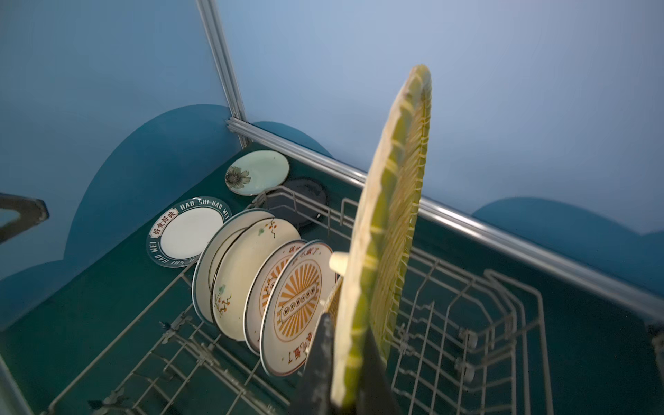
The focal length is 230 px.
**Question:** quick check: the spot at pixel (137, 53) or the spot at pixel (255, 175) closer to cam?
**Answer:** the spot at pixel (137, 53)

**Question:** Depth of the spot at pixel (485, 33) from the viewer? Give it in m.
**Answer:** 0.37 meters

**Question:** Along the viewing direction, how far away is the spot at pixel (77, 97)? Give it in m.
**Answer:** 0.47 meters

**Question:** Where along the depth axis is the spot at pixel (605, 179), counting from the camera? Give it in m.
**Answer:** 0.41 meters

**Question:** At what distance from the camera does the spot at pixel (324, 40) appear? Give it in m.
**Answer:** 0.52 meters

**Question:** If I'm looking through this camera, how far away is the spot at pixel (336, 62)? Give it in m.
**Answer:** 0.53 meters

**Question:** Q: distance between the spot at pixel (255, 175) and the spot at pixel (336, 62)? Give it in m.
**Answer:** 0.40 meters

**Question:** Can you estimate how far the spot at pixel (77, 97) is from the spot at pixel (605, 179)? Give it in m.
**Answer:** 1.00 meters

